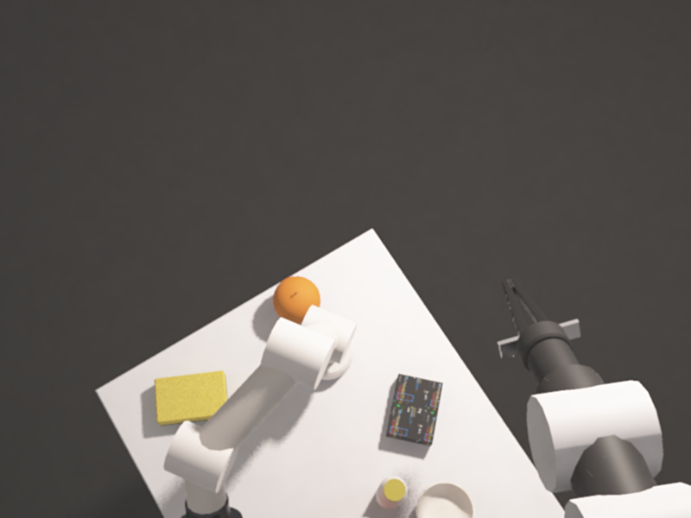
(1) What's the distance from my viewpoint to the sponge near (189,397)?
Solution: 4.4ft.
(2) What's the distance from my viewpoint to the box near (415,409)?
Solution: 4.4ft.
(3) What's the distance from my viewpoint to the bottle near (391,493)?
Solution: 4.0ft.
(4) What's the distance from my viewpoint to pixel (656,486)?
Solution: 2.8ft.
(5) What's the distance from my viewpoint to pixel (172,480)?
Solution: 4.4ft.
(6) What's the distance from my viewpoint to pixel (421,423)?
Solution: 4.4ft.
